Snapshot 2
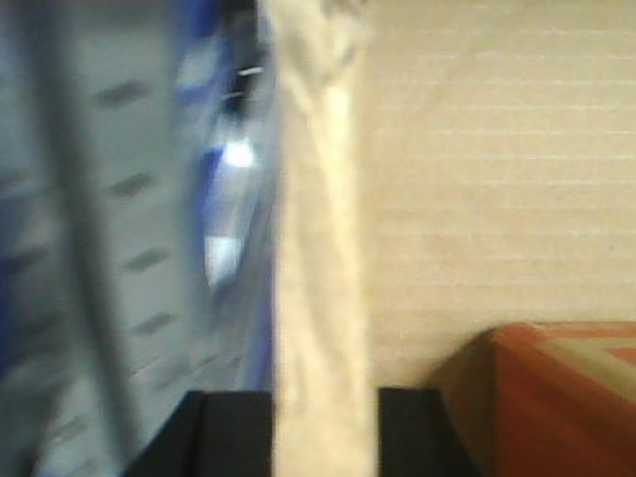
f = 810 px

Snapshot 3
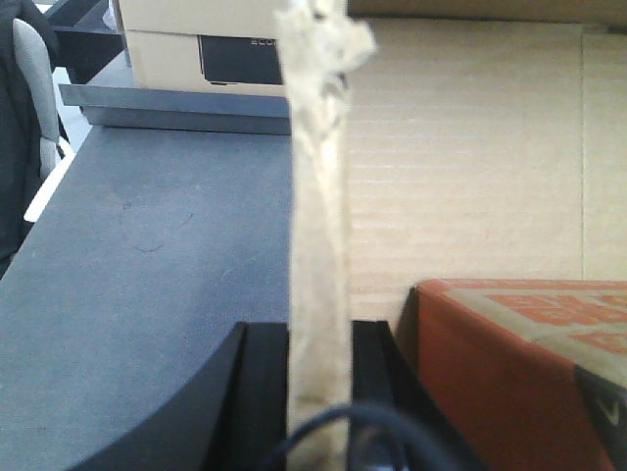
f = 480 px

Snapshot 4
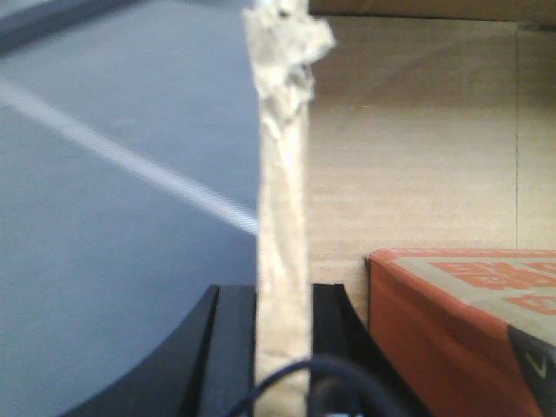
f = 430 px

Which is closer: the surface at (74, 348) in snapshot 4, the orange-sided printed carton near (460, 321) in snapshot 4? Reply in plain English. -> Looks like the orange-sided printed carton near (460, 321) in snapshot 4.
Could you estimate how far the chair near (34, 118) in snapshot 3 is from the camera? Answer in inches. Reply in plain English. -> 42.3 inches or so.
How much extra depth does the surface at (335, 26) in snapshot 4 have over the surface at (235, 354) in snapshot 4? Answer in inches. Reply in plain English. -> The gap is 7.2 inches.
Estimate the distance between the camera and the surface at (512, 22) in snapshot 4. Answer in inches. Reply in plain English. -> Somewhere near 11.0 inches.
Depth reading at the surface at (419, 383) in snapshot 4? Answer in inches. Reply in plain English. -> Looks like 7.5 inches.
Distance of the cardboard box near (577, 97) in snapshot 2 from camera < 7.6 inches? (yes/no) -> no
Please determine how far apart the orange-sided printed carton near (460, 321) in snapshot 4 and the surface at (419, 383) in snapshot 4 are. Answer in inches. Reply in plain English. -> Somewhere around 2.2 inches.
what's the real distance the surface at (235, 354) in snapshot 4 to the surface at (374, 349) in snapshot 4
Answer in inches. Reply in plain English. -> Roughly 1.1 inches in a straight line.
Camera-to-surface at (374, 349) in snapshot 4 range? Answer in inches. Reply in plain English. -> About 3.4 inches.
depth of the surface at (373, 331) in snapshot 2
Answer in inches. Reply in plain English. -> Depth: 11.0 inches.
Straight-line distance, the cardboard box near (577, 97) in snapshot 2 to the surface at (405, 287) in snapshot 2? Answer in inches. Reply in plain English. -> About 3.3 inches apart.
